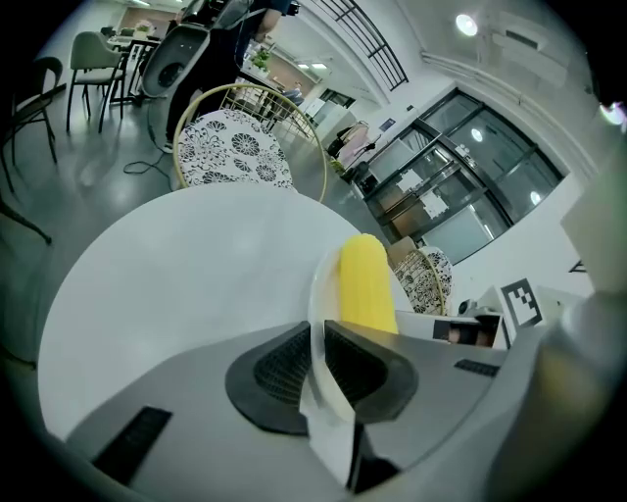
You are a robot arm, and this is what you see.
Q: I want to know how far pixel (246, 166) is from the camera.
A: 42.4 cm
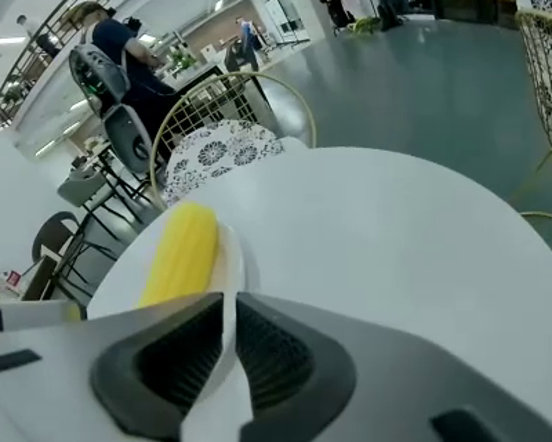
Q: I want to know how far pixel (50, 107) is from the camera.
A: 246.4 cm
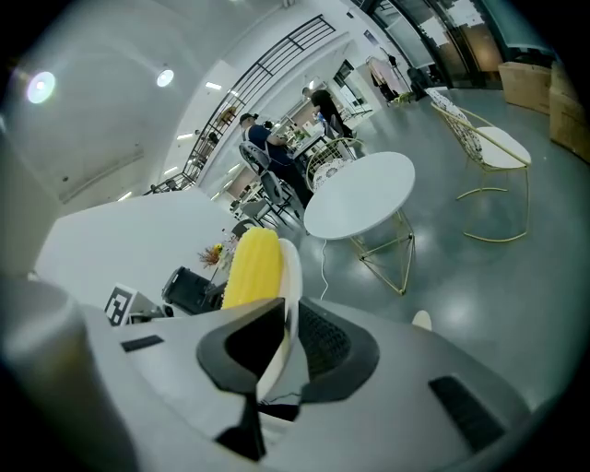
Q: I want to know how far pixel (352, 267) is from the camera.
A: 103.3 cm
